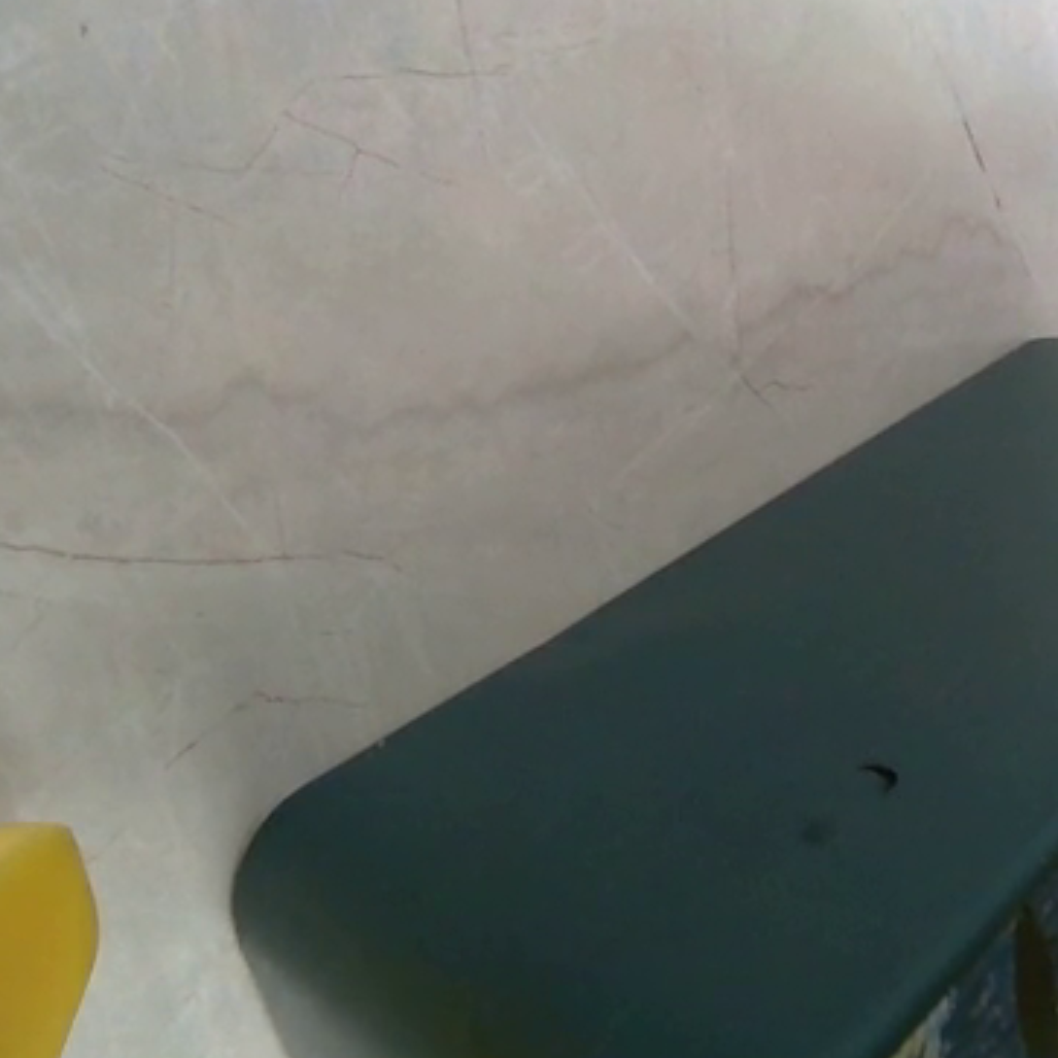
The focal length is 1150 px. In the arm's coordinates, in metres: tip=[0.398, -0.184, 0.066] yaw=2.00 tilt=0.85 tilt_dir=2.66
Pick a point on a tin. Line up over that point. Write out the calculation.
Tin: at (902, 712)
Spot straight below the gripper: (660, 885)
Offset right in the picture ≈ 0.020 m
Offset up in the picture ≈ 0.013 m
Picture right, in the arm's axes = (cos(yaw), sin(yaw)) = (cos(2.00), sin(2.00)) = (-0.416, 0.909)
Picture up, in the arm's axes = (-sin(yaw), cos(yaw)) = (-0.909, -0.416)
Move = offset right · picture right + offset up · picture up = 0.020 · (-0.416, 0.909) + 0.013 · (-0.909, -0.416) = (-0.020, 0.013) m
New position = tip + move = (0.398, -0.184) + (-0.020, 0.013) = (0.378, -0.171) m
Length of the move = √((-0.020)² + 0.013²) = 0.024 m
Lined up before the move (within 0.02 m)? 0.024 ≥ 0.02, so no
